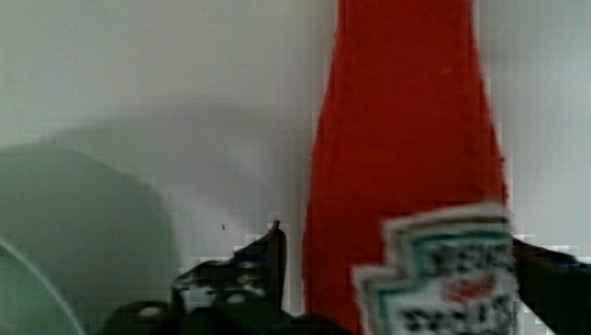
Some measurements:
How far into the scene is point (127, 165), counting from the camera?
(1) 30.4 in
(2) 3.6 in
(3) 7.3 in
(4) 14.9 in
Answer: 3
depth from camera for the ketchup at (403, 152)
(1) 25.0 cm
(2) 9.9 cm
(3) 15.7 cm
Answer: 3
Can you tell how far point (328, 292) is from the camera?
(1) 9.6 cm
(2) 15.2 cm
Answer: 2
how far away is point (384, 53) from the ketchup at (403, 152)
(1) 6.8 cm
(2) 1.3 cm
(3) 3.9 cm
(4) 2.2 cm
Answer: 3
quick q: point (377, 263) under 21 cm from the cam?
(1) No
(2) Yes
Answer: 2
